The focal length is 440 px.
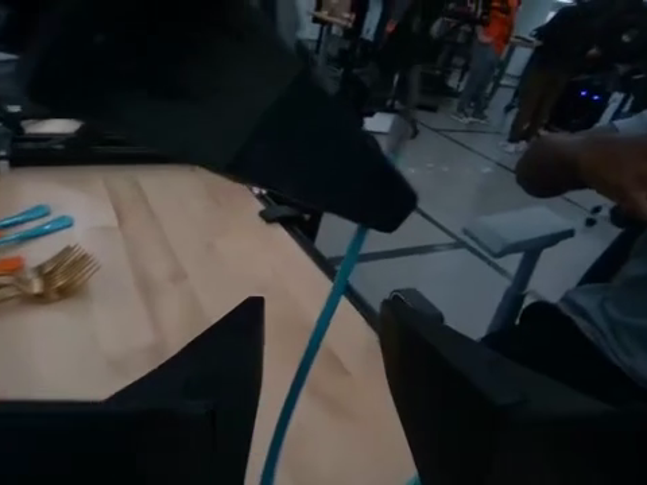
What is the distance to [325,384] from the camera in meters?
0.361

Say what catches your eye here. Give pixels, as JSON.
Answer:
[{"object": "slim teal handle", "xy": [313, 349]}]

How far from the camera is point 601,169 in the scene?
42.9cm

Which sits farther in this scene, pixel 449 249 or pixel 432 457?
pixel 449 249

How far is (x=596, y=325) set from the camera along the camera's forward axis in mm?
656

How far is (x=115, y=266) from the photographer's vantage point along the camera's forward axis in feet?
1.371

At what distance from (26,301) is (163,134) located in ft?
1.136

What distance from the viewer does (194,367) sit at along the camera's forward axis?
0.219 ft

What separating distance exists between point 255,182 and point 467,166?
405.2 centimetres

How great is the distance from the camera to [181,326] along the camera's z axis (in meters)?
0.374

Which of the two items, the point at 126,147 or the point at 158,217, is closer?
the point at 158,217

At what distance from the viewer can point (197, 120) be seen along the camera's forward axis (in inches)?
3.62

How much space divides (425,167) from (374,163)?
3638 millimetres

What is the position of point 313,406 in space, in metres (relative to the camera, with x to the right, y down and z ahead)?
(-0.008, 0.128, 0.339)

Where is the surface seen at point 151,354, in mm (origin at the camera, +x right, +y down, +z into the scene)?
(-138, 91, 340)

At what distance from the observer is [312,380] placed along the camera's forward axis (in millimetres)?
359

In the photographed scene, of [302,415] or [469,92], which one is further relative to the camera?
[469,92]
